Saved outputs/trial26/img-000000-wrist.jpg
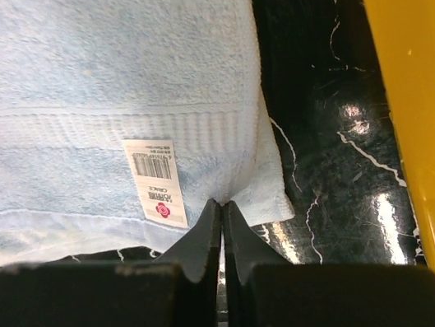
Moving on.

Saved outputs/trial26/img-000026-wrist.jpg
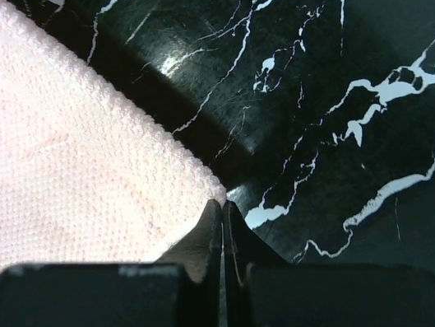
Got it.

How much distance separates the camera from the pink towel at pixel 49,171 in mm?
~204 mm
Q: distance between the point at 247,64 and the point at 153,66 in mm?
~54 mm
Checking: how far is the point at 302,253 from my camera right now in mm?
~184 mm
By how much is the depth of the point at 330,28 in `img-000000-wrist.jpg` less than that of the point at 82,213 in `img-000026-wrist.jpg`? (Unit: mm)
83 mm
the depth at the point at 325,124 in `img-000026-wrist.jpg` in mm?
~168 mm
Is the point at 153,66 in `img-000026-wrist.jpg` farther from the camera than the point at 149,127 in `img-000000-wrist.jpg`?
yep
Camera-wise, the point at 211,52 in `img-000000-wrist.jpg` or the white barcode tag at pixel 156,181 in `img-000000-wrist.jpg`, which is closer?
the point at 211,52 in `img-000000-wrist.jpg`
